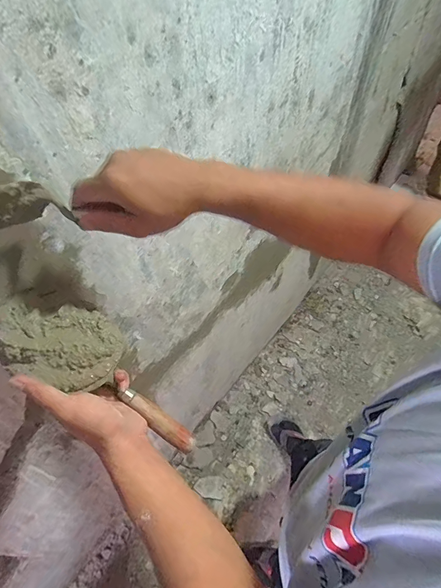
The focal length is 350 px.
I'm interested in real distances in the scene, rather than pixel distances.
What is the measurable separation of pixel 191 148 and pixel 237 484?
1249 millimetres

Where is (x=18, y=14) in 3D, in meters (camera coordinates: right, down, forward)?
(-0.179, -0.246, 0.314)

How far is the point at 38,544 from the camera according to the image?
841 millimetres

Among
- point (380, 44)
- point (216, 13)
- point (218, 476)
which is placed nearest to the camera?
point (216, 13)

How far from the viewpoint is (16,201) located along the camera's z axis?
359 mm

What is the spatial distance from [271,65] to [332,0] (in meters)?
0.20

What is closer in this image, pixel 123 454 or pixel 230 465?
pixel 123 454

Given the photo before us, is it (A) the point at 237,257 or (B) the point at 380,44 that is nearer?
(A) the point at 237,257

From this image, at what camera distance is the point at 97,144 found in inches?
17.22

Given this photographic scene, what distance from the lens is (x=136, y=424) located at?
0.40 m

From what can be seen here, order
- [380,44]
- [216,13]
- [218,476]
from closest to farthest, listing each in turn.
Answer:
1. [216,13]
2. [380,44]
3. [218,476]

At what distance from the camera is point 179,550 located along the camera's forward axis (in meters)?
0.34

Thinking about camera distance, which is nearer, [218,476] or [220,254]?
[220,254]

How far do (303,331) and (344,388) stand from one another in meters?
0.31

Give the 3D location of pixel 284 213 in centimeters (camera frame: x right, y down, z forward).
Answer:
(6.9, -8.7, 38.5)

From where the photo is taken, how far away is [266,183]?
0.37 meters

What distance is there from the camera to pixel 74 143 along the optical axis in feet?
1.36

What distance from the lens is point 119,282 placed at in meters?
0.61

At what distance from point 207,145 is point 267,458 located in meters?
1.23

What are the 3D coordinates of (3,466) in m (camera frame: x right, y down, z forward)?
(-0.379, 0.301, 0.610)

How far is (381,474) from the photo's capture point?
26.8cm

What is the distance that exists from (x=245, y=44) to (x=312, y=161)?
1.616ft

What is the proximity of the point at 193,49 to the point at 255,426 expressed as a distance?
1.33 meters
